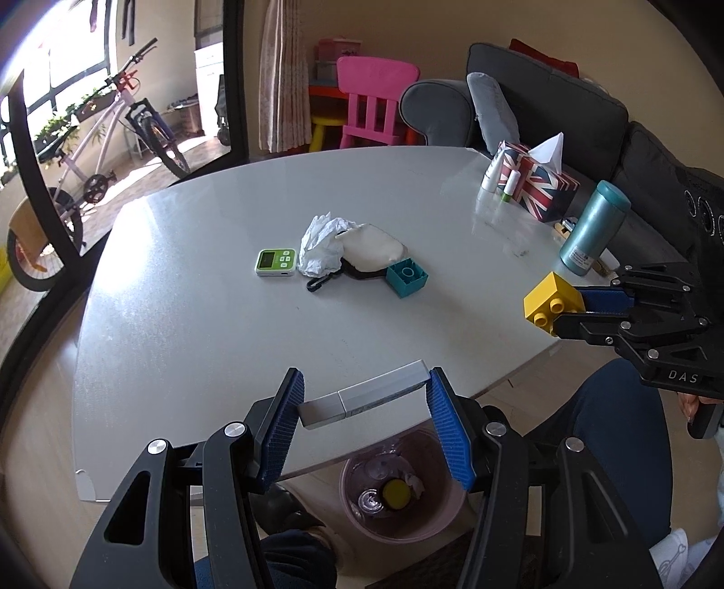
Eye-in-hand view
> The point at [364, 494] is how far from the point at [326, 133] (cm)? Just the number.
162.1
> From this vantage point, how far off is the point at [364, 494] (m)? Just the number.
0.506
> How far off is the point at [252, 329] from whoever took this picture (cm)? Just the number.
25.6
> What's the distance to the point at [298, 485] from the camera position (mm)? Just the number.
530
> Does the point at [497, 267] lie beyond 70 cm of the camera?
No.
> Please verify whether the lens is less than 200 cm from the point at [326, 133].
Yes.
